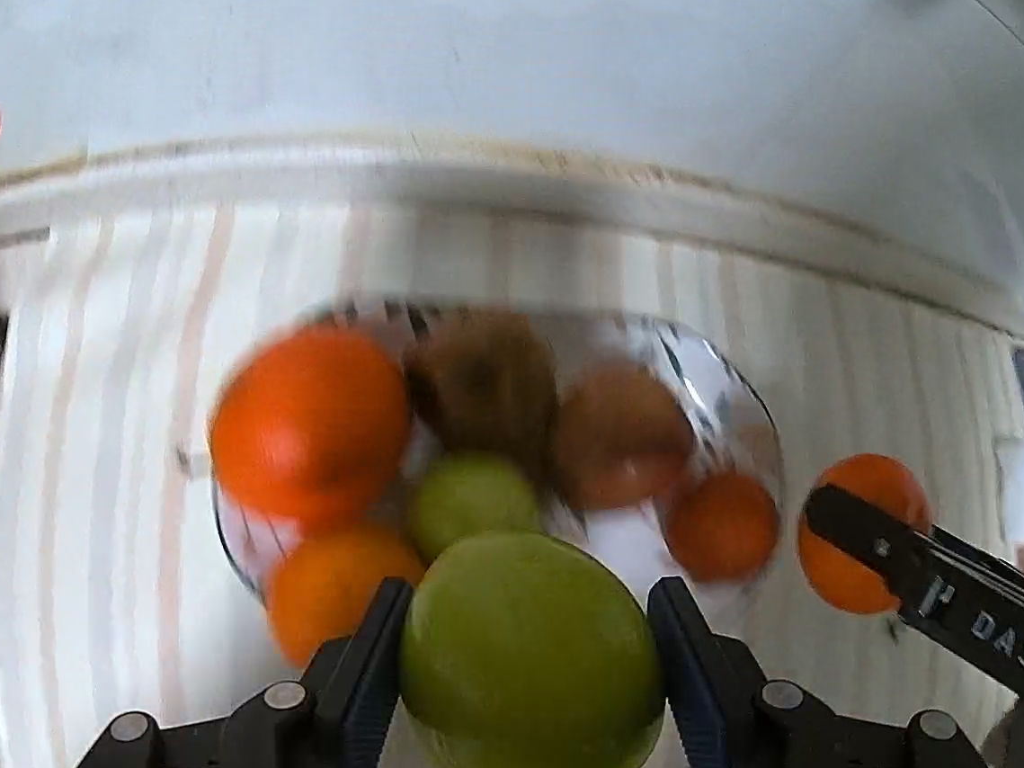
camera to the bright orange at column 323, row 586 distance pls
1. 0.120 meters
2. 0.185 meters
2
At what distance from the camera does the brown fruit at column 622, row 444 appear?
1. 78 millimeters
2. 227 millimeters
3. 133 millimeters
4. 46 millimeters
2
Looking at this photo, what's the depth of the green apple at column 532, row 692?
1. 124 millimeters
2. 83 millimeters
2
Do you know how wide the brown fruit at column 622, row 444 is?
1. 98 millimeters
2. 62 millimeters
2
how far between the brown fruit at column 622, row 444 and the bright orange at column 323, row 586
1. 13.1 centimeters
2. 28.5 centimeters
1
